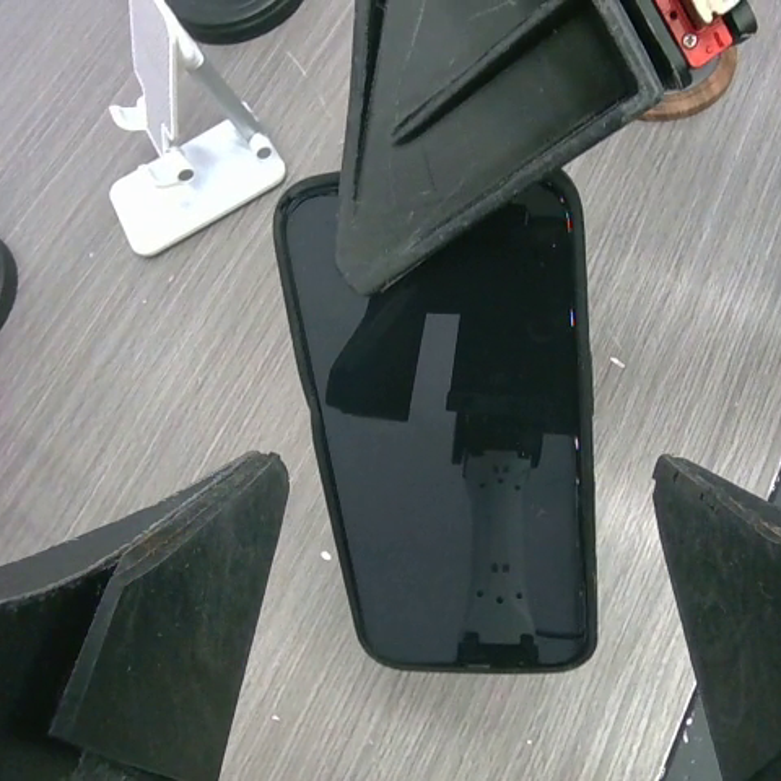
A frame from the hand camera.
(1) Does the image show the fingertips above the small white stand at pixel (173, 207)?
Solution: no
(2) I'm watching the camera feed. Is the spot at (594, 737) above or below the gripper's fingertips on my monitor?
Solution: below
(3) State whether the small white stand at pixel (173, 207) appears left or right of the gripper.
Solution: left
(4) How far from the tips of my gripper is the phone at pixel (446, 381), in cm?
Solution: 3
